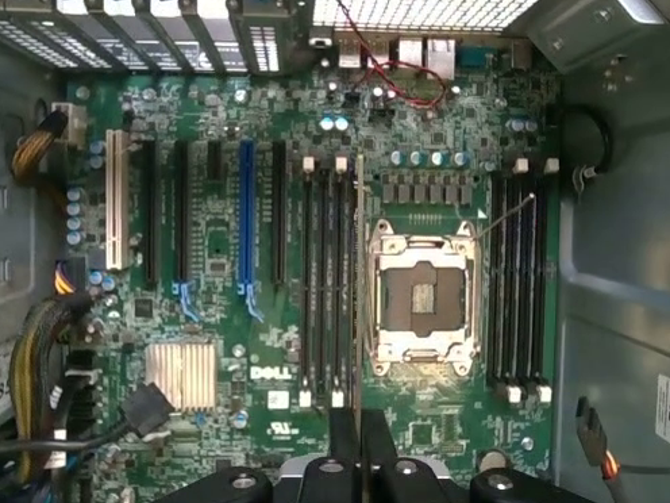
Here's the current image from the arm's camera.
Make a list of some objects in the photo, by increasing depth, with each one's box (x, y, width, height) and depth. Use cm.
1. black cable connector: [575, 396, 33, 70]; 21.9 cm
2. black yellow cable bundle: [9, 292, 83, 192]; 26.6 cm
3. black yellow cable bundle: [11, 111, 58, 101]; 27.4 cm
4. black cable connector: [119, 383, 55, 55]; 29.2 cm
5. white expansion slot: [105, 130, 25, 140]; 33.3 cm
6. black RAM slot: [140, 141, 19, 148]; 34.2 cm
7. black RAM slot: [172, 141, 18, 142]; 34.3 cm
8. blue expansion slot: [238, 141, 25, 181]; 34.4 cm
9. black RAM slot: [272, 141, 16, 146]; 34.5 cm
10. black RAM slot: [313, 170, 17, 228]; 34.6 cm
11. black RAM slot: [300, 174, 15, 213]; 34.7 cm
12. black RAM slot: [328, 173, 19, 208]; 34.7 cm
13. black RAM slot: [335, 174, 22, 224]; 34.7 cm
14. black RAM slot: [531, 180, 19, 201]; 35.0 cm
15. black RAM slot: [516, 176, 20, 209]; 35.2 cm
16. black RAM slot: [500, 178, 19, 203]; 35.2 cm
17. black RAM slot: [486, 174, 18, 210]; 35.5 cm

